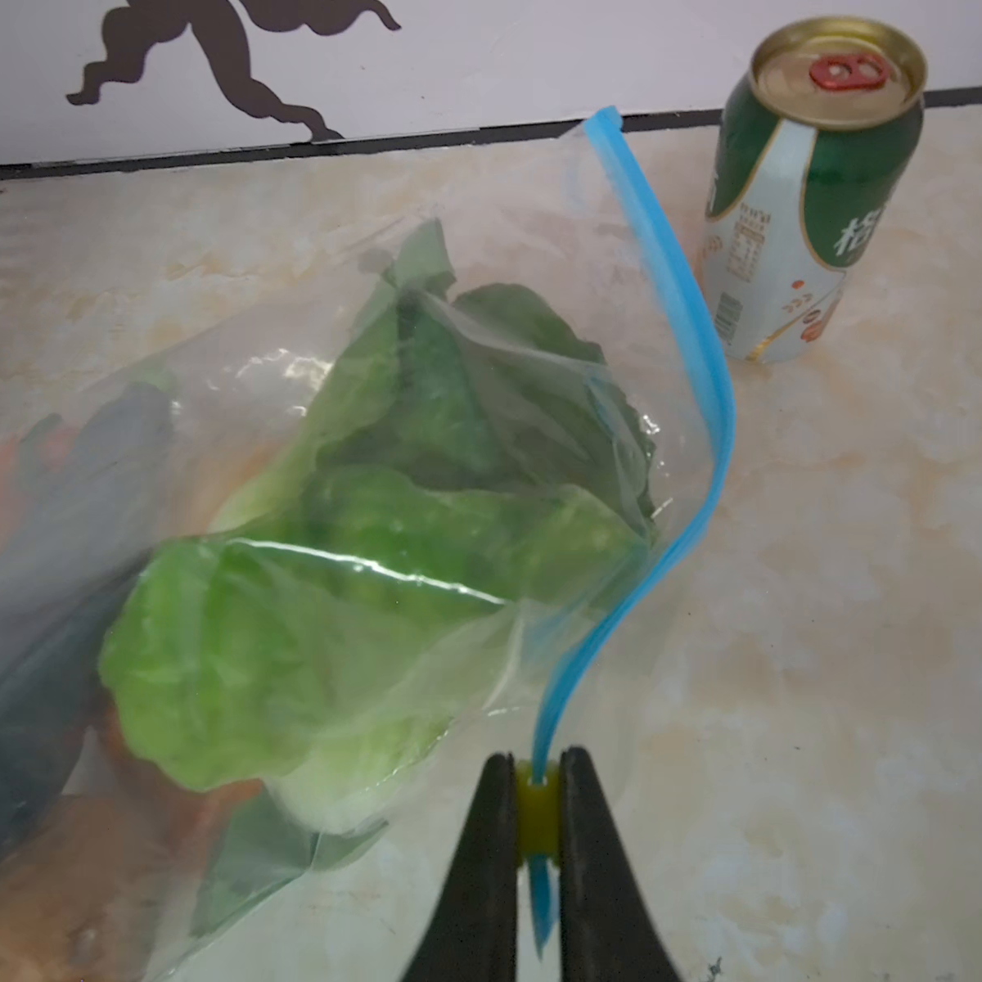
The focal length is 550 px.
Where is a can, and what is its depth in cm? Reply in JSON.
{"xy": [812, 213], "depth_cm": 18.9}
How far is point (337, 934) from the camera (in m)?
0.195
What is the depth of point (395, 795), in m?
0.210
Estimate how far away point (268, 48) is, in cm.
37.1
